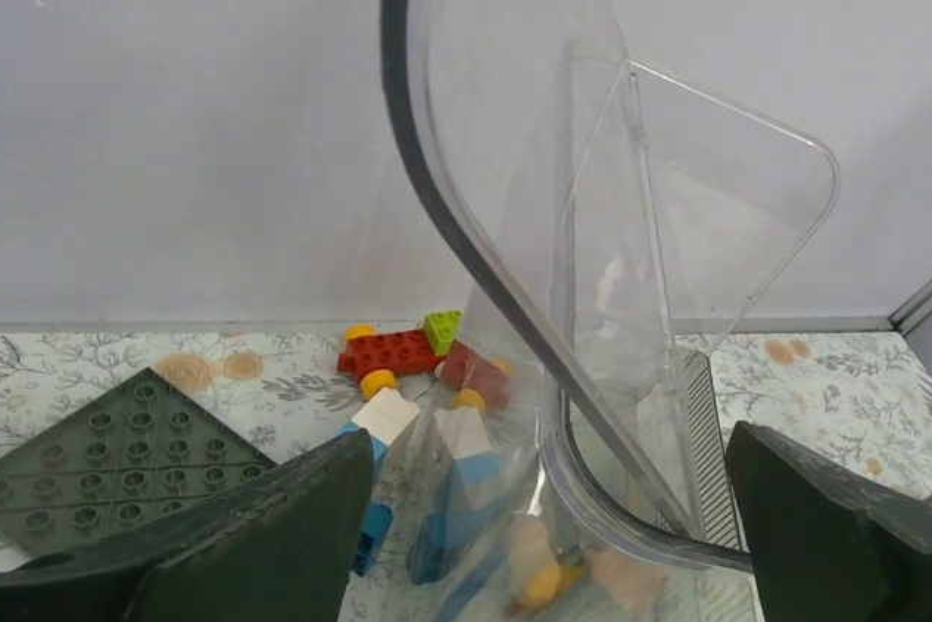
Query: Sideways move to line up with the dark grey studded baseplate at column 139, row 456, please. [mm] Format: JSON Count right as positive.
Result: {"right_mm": -271}
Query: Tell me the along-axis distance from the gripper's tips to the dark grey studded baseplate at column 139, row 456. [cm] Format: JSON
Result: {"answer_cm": 13.2}
